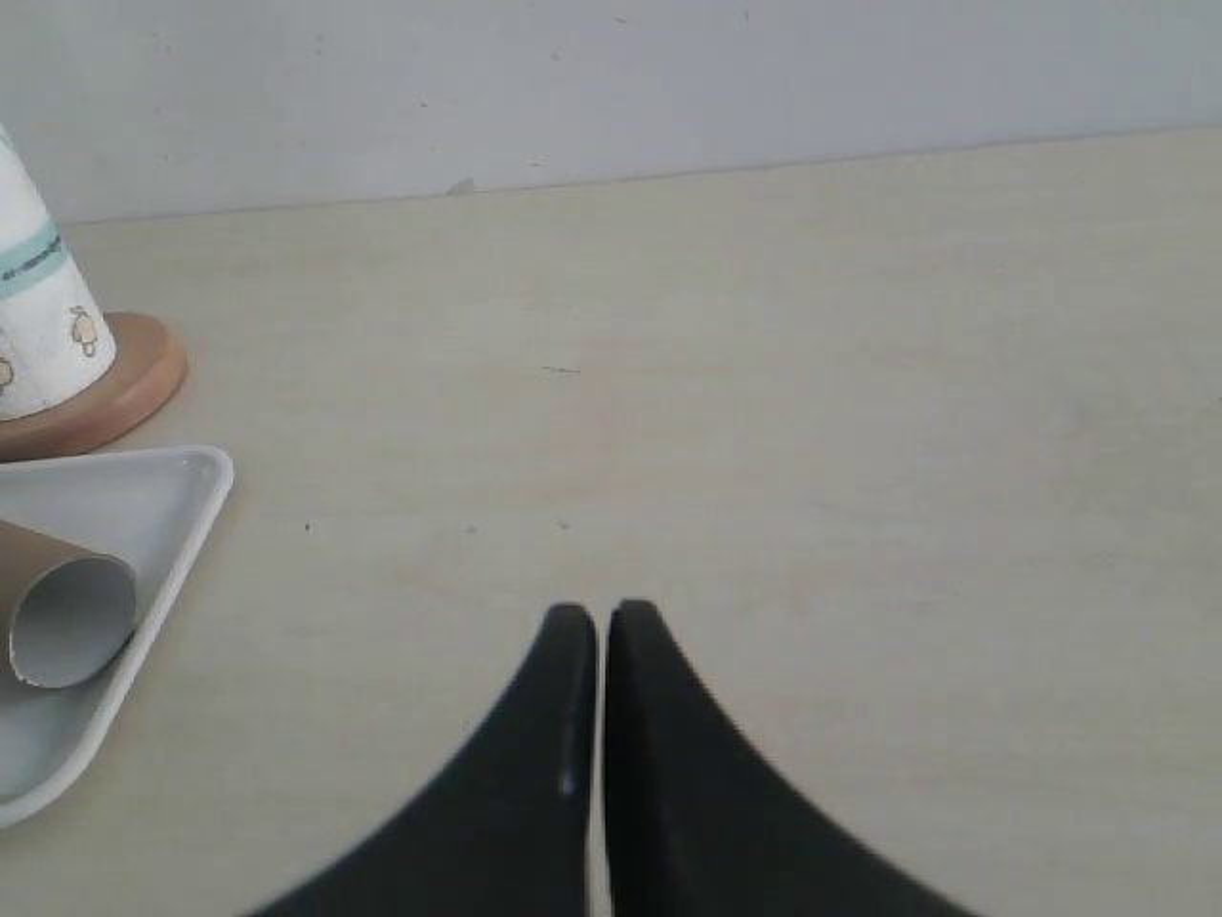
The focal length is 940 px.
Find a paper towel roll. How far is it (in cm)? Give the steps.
Position in the image: (65, 593)
Edge pixels: (68, 543), (68, 684)
Size in pixels = 684 - 543 = 141 px
True size ≈ 5.2 cm
Distance from the camera = focal length × true size / size in pixels = 940 × 5.2 / 141 = 34.7 cm
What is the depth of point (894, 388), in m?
0.435
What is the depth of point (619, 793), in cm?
9.7
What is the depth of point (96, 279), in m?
0.660
